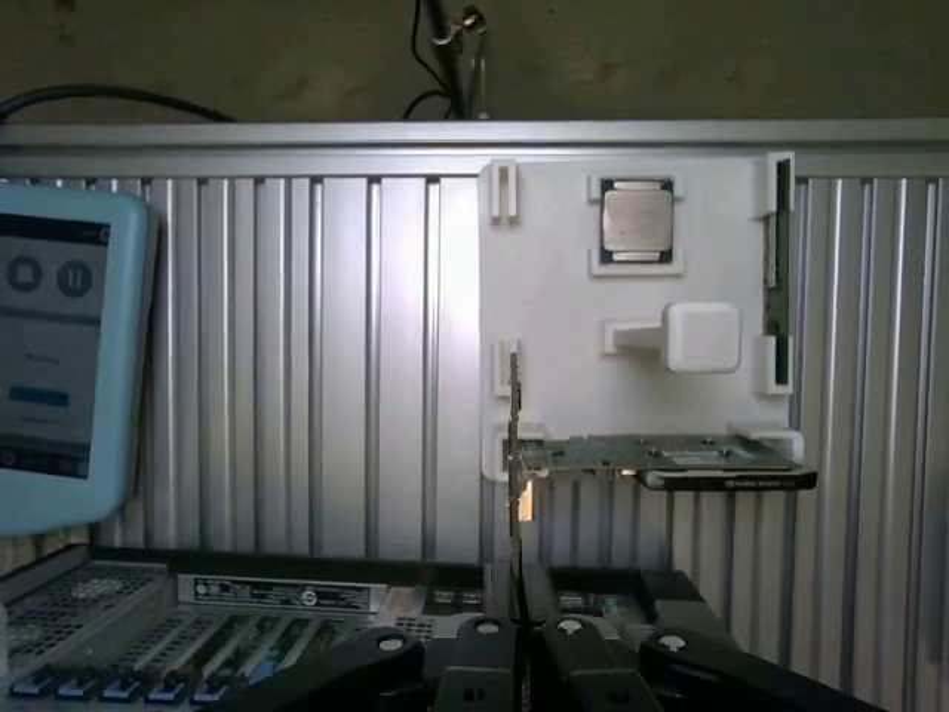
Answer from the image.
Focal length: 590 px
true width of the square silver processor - 4.2 cm
